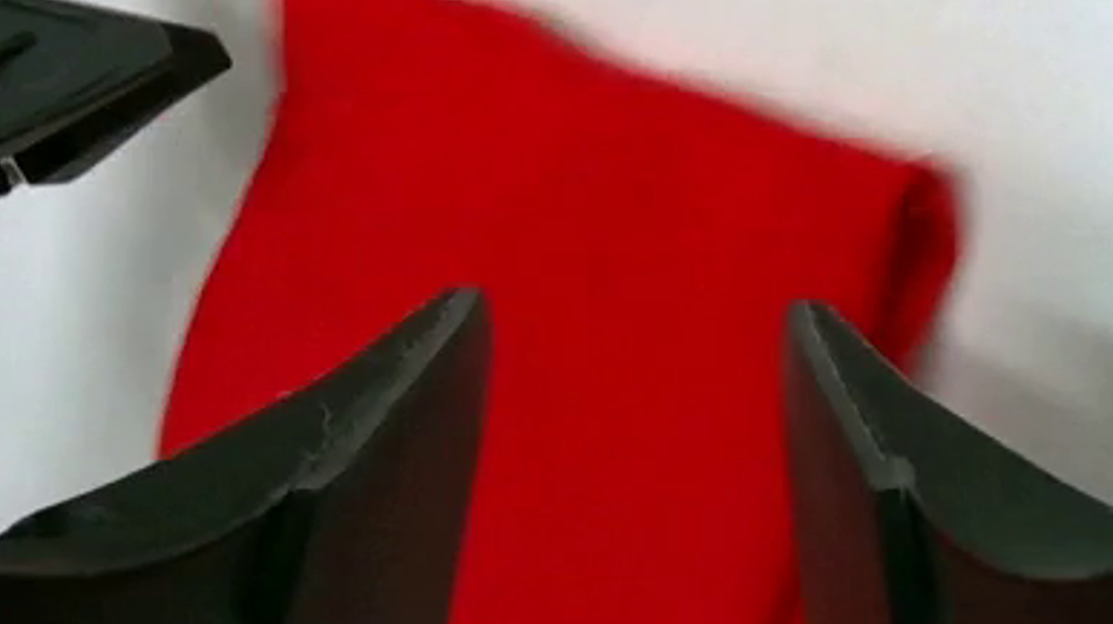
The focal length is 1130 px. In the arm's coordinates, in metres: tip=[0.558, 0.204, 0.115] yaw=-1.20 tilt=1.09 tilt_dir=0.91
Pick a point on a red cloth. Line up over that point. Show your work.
Red cloth: pixel (637, 219)
Spot straight below the gripper: (980, 283)
Error right in the image ≈ -0.078 m
Error up in the image ≈ 0.010 m
Image right, in the arm's axes = (cos(yaw), sin(yaw)) = (cos(-1.20), sin(-1.20)) = (0.362, -0.932)
Image up, in the arm's axes = (-sin(yaw), cos(yaw)) = (0.932, 0.362)
Move = error right × image right + error up × image up = -0.078 × (0.362, -0.932) + 0.010 × (0.932, 0.362) = (-0.019, 0.076) m
Goal = tip + move = (0.558, 0.204) + (-0.019, 0.076) = (0.539, 0.280) m
Distance to move = √((-0.019)² + 0.076²) = 0.078 m
Lined up before moving (within 0.02 m)? 0.078 ≥ 0.02, so no
